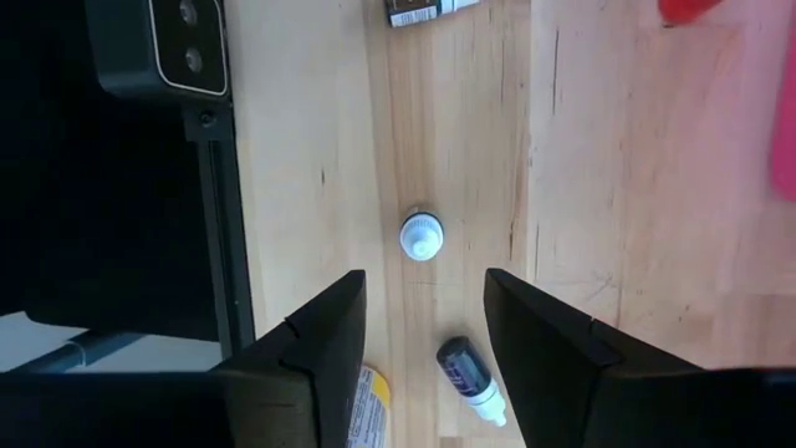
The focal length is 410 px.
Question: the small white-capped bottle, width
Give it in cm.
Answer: 1.8cm wide.

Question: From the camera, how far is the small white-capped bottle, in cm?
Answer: The depth is 16.0cm.

